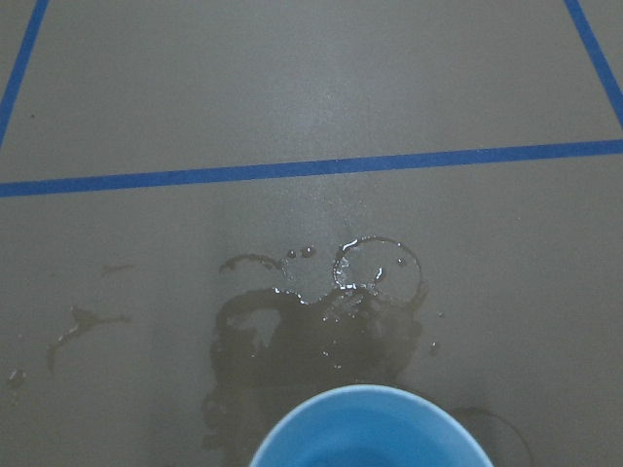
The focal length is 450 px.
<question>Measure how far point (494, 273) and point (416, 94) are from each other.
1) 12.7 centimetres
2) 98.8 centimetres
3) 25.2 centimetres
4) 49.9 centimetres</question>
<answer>1</answer>
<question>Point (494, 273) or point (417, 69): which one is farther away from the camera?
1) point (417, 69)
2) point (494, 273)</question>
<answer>1</answer>
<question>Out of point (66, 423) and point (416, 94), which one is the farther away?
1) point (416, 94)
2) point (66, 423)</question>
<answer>1</answer>
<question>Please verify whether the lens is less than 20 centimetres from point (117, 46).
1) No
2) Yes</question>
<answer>1</answer>
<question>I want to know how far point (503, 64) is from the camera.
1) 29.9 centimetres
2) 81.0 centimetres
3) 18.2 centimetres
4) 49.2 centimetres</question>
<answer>1</answer>
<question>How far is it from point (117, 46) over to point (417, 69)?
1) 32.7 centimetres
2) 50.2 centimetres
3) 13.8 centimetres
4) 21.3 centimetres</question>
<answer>4</answer>
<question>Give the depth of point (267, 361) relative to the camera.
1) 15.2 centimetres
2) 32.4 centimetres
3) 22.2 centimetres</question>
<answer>3</answer>
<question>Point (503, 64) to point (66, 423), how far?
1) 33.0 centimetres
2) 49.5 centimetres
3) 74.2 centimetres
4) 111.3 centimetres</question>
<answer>1</answer>
